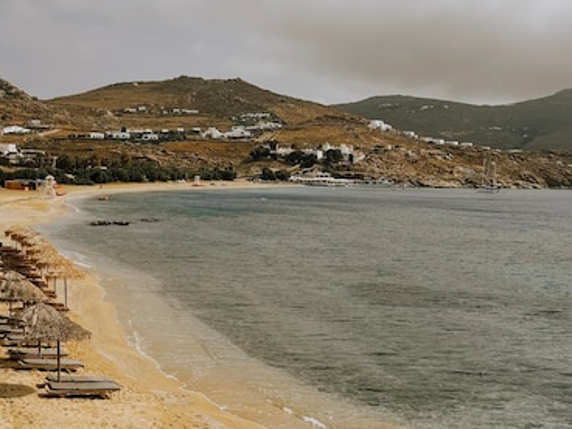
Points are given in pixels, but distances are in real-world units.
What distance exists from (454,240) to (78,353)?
174ft

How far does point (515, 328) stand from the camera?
29.8m

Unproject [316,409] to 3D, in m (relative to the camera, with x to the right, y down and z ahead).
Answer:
(0.93, 5.93, 19.16)

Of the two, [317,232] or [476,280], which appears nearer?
[476,280]

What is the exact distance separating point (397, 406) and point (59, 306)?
648 inches

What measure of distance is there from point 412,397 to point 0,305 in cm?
1970

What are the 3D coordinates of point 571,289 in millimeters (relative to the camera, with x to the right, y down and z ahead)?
(19190, 5068, 41570)

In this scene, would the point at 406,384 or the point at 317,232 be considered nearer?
the point at 406,384

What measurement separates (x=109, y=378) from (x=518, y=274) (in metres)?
35.3

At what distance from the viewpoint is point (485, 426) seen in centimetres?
1781

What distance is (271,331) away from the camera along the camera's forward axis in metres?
28.5

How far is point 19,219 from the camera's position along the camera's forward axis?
2833 inches

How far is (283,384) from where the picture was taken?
2140 cm

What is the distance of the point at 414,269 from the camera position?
160 feet

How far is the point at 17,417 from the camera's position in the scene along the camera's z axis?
16.6 meters

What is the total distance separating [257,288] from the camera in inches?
1551

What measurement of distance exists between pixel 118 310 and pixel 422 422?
18176 mm

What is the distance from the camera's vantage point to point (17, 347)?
76.7 feet

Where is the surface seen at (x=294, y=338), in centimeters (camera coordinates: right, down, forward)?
(39, 535, 2749)

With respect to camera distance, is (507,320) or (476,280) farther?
(476,280)

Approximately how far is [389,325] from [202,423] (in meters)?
14.8

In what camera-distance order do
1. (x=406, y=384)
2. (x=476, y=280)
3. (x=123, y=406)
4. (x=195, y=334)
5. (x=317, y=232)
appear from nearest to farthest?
1. (x=123, y=406)
2. (x=406, y=384)
3. (x=195, y=334)
4. (x=476, y=280)
5. (x=317, y=232)

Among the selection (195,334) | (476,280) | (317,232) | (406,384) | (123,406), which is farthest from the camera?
(317,232)
